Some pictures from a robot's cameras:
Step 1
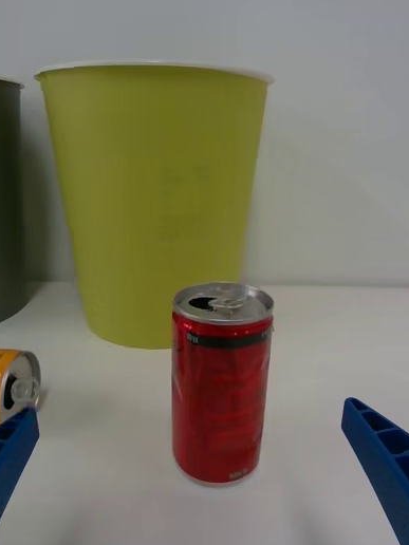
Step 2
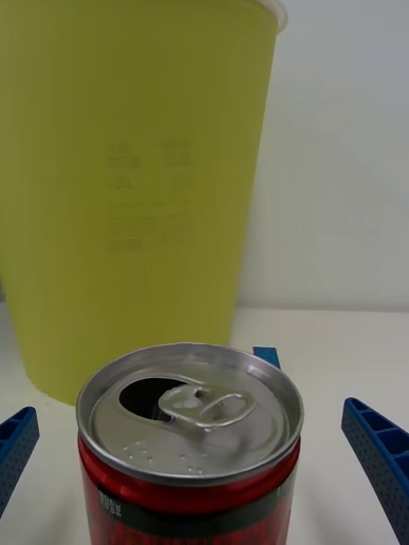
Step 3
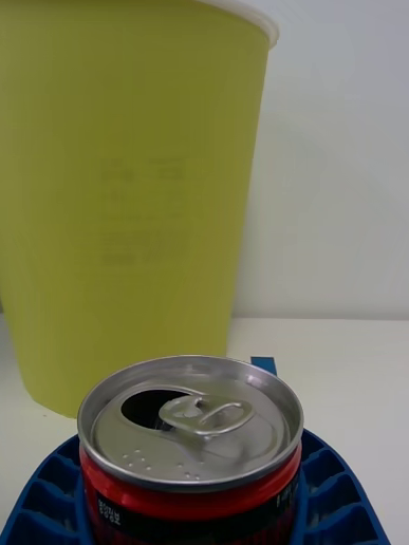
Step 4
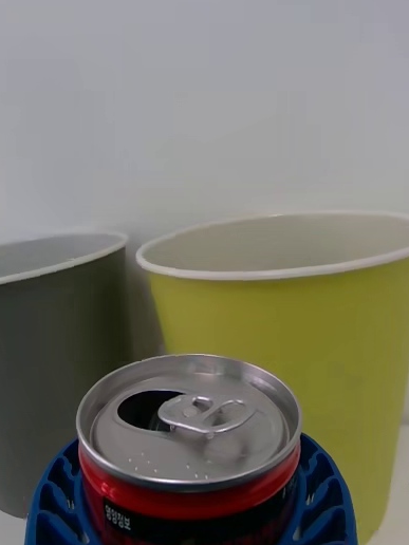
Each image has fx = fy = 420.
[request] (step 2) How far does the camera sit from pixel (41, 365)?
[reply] Somewhere near 26.5 cm.
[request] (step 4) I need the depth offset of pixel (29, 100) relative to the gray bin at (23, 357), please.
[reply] 11.3 cm more distance.
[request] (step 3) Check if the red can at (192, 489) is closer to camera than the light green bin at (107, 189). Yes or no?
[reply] yes
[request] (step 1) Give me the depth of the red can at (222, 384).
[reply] Approximately 20.1 cm.
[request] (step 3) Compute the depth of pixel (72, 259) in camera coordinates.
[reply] About 22.5 cm from the camera.
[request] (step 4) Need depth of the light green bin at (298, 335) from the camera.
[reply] About 23.2 cm.
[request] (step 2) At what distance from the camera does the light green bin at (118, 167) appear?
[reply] That's 20.8 cm.
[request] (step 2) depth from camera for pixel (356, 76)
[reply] About 35.9 cm.
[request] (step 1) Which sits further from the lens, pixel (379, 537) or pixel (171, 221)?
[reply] pixel (171, 221)
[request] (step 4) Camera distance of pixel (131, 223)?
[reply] About 43.3 cm from the camera.
